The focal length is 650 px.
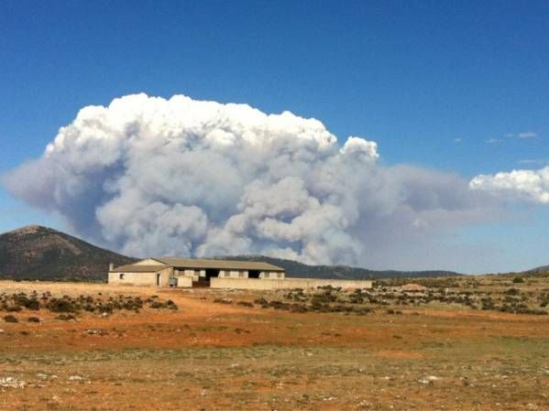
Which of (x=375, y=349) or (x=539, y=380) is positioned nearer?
(x=539, y=380)

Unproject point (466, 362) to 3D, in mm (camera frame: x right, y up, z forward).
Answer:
(9146, -7451, 31071)

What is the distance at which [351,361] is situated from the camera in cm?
3115

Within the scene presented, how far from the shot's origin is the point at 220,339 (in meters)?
40.2

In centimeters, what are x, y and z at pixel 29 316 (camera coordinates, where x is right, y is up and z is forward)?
(-1865, -846, 4986)

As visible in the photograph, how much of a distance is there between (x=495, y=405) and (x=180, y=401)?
31.0ft

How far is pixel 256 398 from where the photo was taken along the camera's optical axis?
801 inches

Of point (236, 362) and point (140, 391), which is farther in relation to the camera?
point (236, 362)

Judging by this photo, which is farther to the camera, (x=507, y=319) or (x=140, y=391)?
(x=507, y=319)

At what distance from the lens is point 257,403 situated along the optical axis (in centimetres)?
1959

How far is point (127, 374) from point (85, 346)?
11.8 metres

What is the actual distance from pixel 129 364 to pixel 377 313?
36.5m

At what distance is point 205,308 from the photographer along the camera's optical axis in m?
61.3

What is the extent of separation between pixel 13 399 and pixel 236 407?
6.46 m

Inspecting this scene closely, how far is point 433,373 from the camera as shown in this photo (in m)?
26.5

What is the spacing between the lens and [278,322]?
51.1 m

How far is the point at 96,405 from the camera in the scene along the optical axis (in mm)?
18706

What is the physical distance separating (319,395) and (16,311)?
1468 inches

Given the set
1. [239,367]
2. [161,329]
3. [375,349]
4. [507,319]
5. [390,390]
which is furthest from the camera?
[507,319]

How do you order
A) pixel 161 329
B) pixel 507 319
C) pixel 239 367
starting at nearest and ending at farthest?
pixel 239 367 < pixel 161 329 < pixel 507 319

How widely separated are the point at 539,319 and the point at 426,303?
16.0m

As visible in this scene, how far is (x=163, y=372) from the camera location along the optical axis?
26.0m

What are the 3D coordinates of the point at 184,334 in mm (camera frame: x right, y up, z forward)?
(-5716, -8230, 41628)
